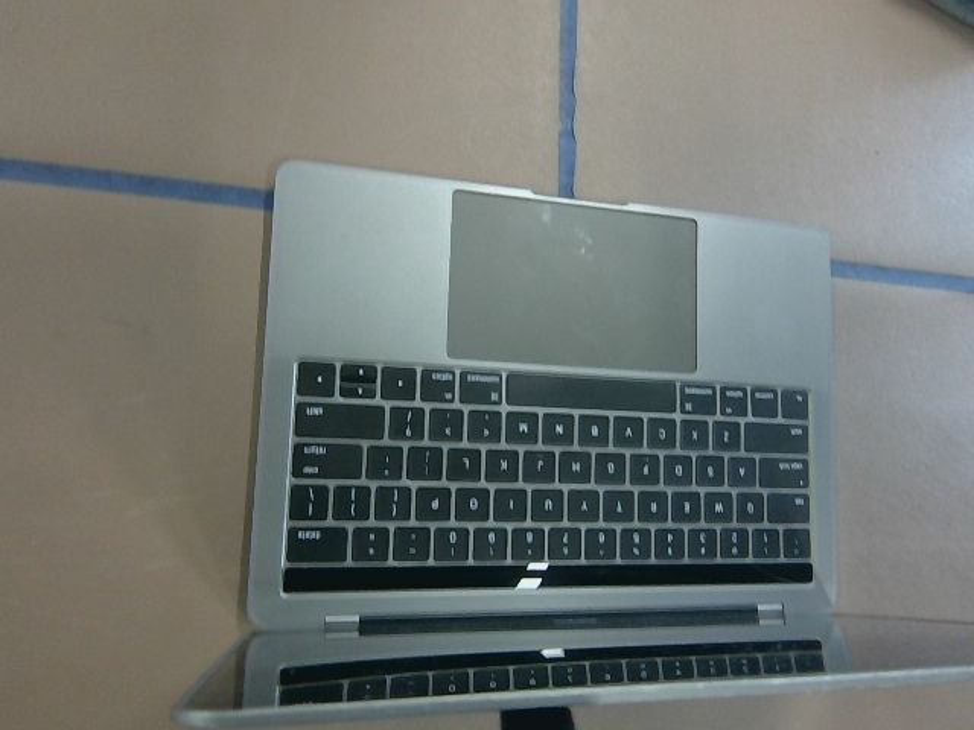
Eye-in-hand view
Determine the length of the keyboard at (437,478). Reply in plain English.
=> Roughly 10.9 in at its longest.
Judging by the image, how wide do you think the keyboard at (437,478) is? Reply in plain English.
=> That'd be about 4.1 in.
